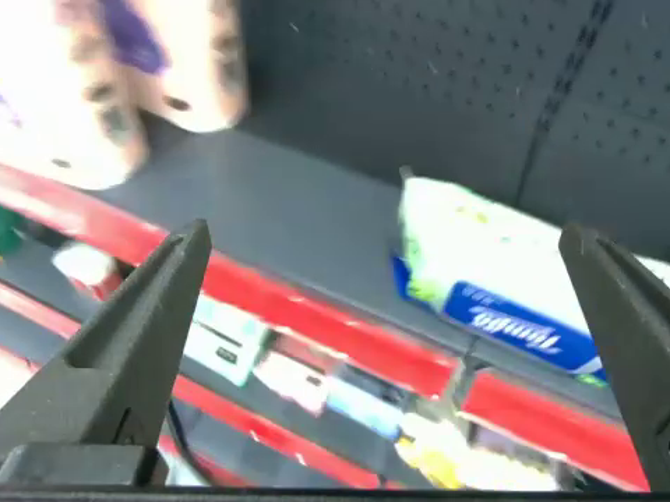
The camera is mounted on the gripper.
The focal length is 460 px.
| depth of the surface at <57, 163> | 37.2cm |
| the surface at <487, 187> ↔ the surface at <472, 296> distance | 17.7cm |
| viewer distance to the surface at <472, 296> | 28.5cm |
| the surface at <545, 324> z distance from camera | 27.8cm |
